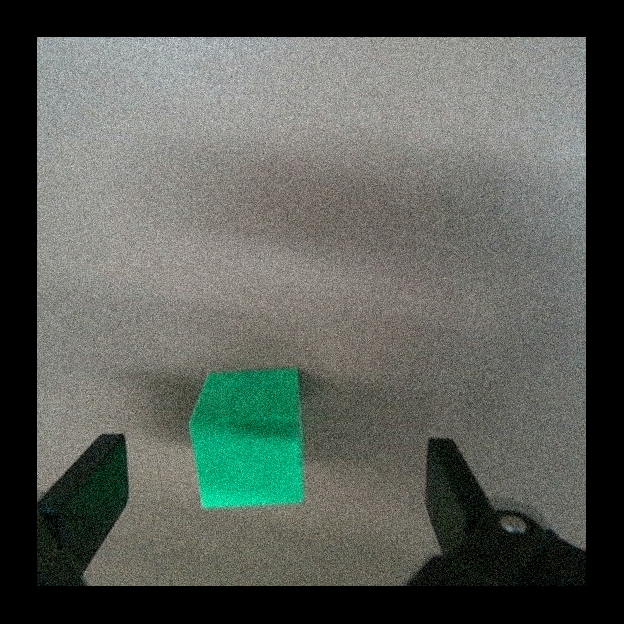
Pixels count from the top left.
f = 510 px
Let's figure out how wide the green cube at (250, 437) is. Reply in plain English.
About 3.4 centimeters, judging by the image.

